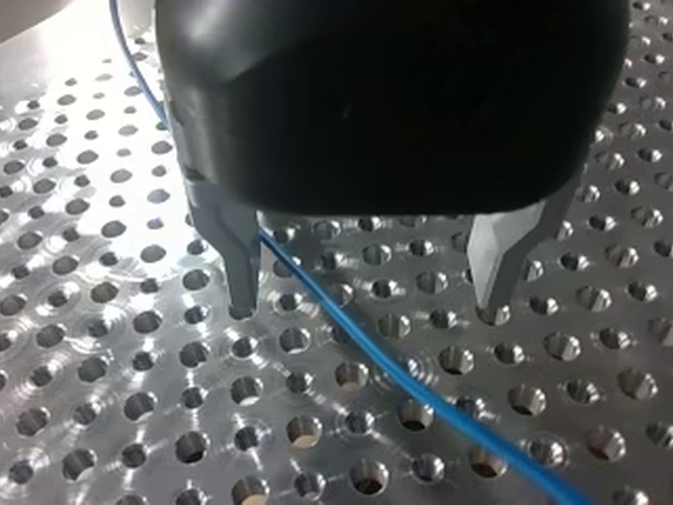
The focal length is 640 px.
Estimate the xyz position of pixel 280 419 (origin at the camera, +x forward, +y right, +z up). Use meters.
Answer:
(0.163, -0.014, -0.043)

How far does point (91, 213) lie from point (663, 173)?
0.196 m

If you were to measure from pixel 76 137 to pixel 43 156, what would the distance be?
15mm

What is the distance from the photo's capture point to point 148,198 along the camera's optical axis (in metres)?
0.227

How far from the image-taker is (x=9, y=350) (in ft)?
0.603

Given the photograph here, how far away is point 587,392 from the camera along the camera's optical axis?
6.48 inches

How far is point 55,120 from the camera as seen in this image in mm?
264

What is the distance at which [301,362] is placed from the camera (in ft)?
0.573

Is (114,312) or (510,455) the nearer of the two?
(510,455)

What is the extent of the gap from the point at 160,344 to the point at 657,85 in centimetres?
20.7

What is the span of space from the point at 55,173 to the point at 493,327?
16.9 cm

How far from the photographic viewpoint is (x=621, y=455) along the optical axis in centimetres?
15.2

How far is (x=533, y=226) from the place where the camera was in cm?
14.0

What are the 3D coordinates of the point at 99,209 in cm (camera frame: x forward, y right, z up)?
(22.5, -8.4, 1.5)

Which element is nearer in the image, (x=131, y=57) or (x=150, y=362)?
(x=150, y=362)

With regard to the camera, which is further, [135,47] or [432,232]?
[135,47]

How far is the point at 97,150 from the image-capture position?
9.78 inches

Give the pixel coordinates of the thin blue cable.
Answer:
(411, 384)
